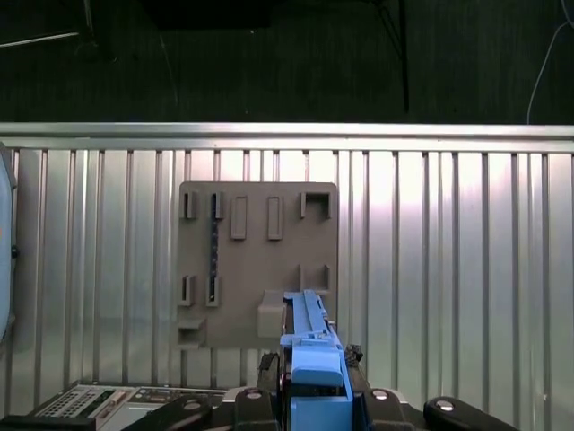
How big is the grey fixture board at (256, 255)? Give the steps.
True span ≈ 21.4 cm
Edge pixels: (256, 182), (256, 347)
Span in pixels = 347 - 182 = 165 px
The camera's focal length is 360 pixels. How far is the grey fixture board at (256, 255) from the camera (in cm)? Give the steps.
Depth = focal length × true span / span in pixels = 360 × 21.4 / 165 = 46.7 cm
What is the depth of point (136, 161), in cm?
47.4
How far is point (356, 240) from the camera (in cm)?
46.8
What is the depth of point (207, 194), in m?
0.458
